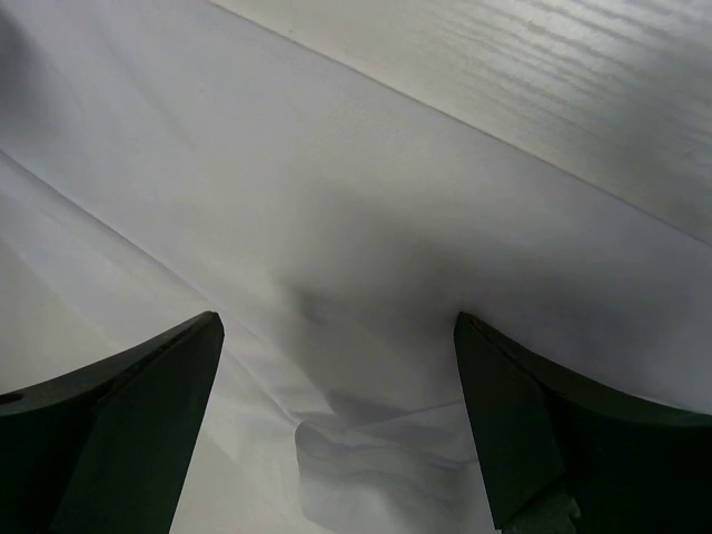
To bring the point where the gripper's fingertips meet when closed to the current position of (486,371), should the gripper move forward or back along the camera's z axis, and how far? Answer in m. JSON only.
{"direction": "back", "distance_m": 0.033}

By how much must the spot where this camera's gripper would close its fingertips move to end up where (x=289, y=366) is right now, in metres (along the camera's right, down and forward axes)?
(-0.025, 0.027, 0.056)

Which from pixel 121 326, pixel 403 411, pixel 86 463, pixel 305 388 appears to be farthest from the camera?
pixel 121 326

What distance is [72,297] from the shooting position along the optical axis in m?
0.296

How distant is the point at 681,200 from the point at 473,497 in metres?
0.134

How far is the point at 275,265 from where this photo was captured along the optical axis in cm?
18.8

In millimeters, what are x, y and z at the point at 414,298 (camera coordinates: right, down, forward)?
(21, 9, 159)

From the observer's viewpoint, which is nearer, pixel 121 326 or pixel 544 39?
pixel 544 39

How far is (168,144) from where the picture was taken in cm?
19.7

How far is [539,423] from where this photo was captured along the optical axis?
0.083 m

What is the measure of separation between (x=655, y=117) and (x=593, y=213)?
0.027 meters

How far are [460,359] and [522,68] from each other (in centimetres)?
9.0

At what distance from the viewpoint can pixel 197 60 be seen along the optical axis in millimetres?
172

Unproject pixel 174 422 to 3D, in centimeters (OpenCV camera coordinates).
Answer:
(-4.7, 3.8, 11.1)

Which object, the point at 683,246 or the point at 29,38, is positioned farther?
the point at 29,38

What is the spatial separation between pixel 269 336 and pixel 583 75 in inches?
6.27

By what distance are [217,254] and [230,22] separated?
0.097 m

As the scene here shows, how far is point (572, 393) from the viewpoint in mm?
81

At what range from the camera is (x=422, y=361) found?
166mm

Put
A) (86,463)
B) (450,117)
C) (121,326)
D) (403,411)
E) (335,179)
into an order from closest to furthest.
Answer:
1. (86,463)
2. (450,117)
3. (335,179)
4. (403,411)
5. (121,326)

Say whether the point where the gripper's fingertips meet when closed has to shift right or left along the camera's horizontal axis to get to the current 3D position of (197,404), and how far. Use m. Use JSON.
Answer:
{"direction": "left", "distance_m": 0.040}

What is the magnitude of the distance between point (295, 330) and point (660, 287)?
0.137 m

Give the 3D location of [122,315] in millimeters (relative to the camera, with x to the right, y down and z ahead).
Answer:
(-145, 26, 269)

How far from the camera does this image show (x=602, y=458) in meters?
0.062

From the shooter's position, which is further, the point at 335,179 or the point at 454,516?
the point at 454,516

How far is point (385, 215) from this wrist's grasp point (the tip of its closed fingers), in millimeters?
41

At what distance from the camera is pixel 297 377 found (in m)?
0.206
